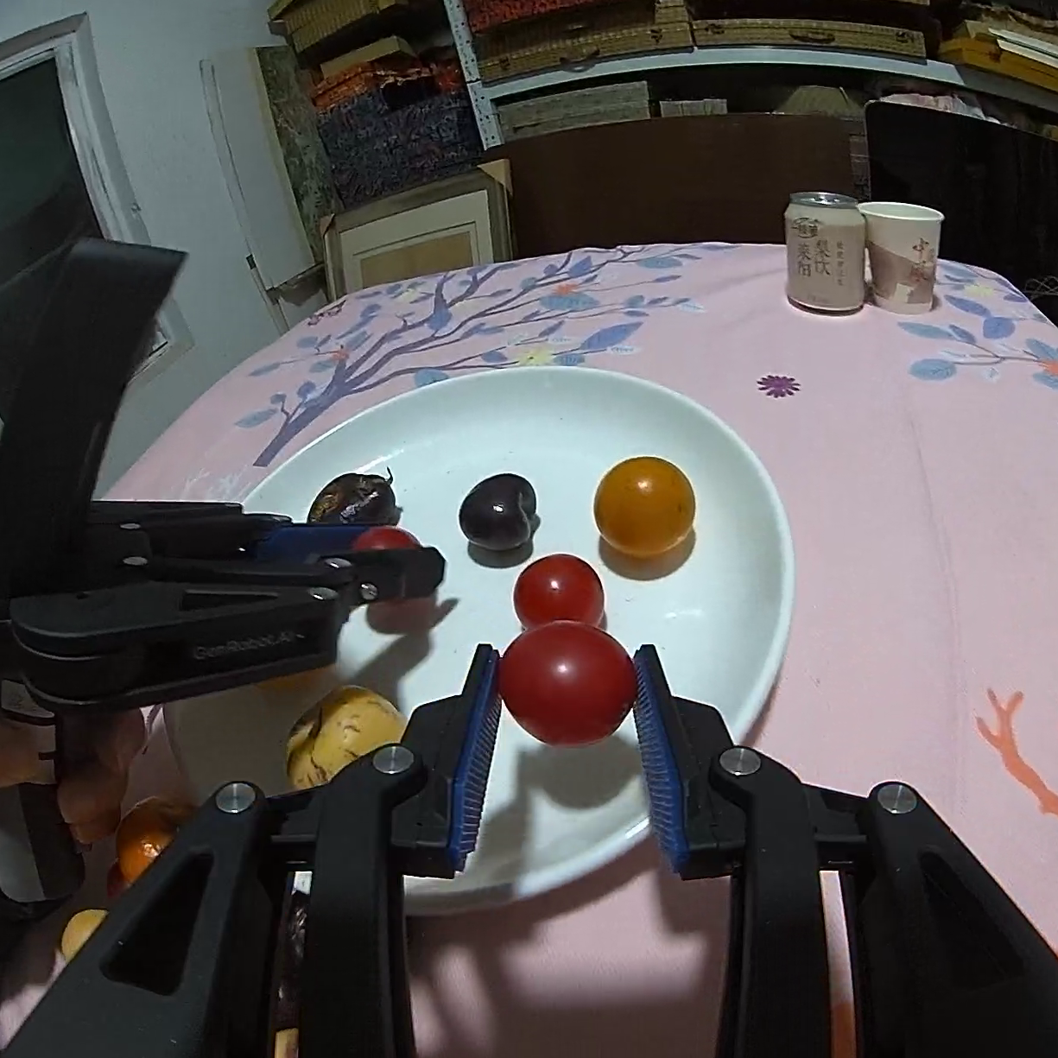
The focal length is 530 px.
**To check whether a tray fits between them, you run a ruler from the round orange at (642, 509) toward the paper cup. Which way in the picture does it point, right or left?**
right

**A rope from the camera is just long enough to reach the round orange at (642, 509). Would it reach the paper cup too?**
no

**To stop the round orange at (642, 509) from being pushed sideways into the paper cup, which side of the round orange at (642, 509) should a stopper go on, left or right, as the camera sees it?**
right

**Towing the paper cup and the round orange at (642, 509) away from the lens together, is the round orange at (642, 509) the trailing one?**
yes

**Reading the image from its top edge downward, does the round orange at (642, 509) come before the paper cup?**
no

